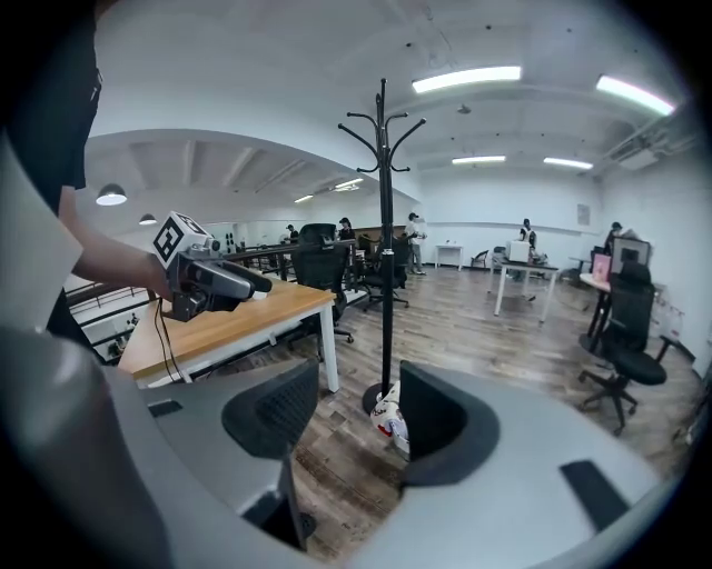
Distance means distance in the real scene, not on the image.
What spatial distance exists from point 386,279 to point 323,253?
2.190ft

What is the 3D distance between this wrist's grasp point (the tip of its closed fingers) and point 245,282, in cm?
17.6

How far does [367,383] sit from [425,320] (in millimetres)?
1198

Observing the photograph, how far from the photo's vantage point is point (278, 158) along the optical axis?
3.725 m

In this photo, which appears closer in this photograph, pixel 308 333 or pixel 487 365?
pixel 487 365

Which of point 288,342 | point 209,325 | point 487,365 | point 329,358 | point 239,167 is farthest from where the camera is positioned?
point 239,167

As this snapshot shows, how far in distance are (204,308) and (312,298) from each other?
0.652 m

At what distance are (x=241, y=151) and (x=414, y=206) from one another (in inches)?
206.77

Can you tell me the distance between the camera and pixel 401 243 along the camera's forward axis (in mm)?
2582

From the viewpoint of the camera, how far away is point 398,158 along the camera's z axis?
3.448 m

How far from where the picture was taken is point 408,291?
3088 mm

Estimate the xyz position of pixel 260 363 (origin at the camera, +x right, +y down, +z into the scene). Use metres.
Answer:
(-0.894, 0.750, 1.324)

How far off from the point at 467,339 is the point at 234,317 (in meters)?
1.967

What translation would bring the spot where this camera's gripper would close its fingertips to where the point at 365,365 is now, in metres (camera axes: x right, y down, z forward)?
(0.067, 0.653, 1.237)

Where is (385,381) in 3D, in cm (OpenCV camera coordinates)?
(16.2, 59.6, 91.3)

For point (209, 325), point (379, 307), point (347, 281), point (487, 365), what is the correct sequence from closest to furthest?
point (209, 325), point (487, 365), point (379, 307), point (347, 281)

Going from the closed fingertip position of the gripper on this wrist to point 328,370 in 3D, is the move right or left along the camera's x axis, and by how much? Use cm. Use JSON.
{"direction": "left", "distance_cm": 19.0}

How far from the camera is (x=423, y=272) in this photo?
454.8cm

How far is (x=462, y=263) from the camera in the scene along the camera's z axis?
4625 mm

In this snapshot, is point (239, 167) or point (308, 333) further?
point (239, 167)

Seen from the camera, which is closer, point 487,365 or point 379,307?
point 487,365

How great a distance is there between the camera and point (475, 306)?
2.268 m

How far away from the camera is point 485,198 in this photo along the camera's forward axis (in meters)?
3.759

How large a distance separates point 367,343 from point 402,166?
4151 millimetres

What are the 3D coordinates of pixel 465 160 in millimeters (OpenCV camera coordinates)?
(2373, -2706, 2850)

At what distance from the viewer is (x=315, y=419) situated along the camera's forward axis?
33.72 inches

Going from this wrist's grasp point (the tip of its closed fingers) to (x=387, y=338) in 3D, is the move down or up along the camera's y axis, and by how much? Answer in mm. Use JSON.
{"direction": "down", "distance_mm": 234}
